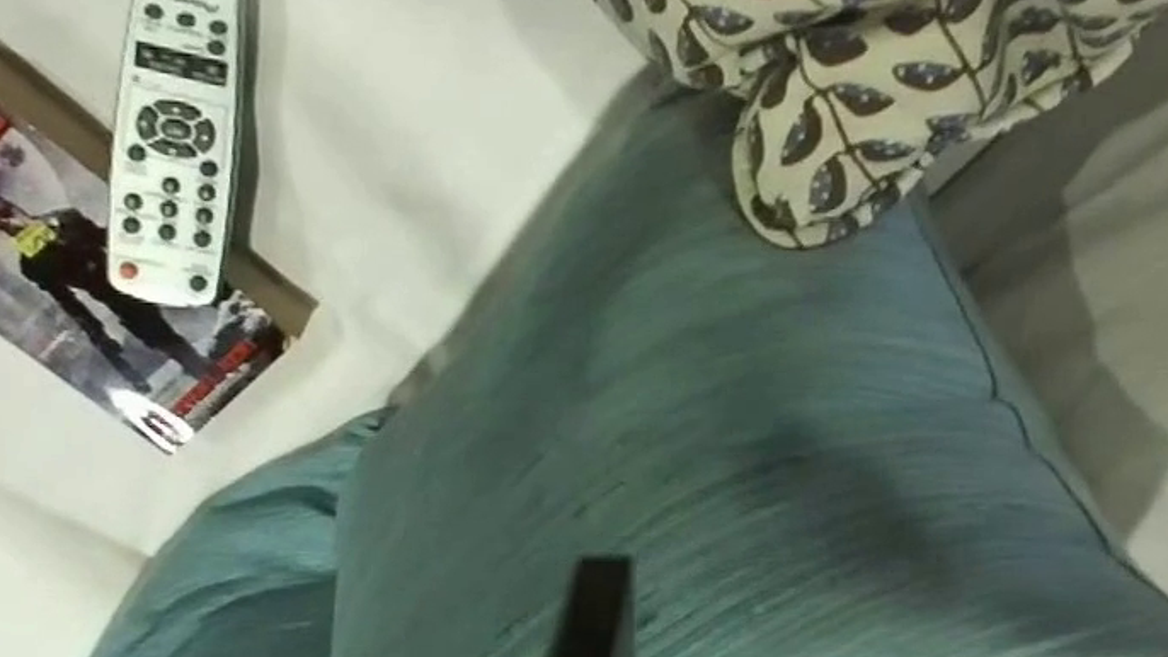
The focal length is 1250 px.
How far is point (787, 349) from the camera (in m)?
0.361
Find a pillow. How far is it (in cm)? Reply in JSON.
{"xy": [729, 411], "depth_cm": 35.0}
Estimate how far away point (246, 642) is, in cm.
61.9
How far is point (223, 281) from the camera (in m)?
0.563
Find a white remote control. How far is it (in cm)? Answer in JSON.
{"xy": [193, 11], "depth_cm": 49.8}
